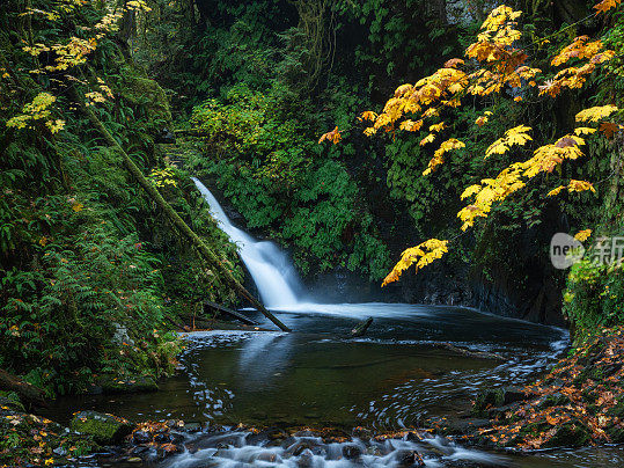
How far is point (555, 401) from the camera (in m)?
5.277
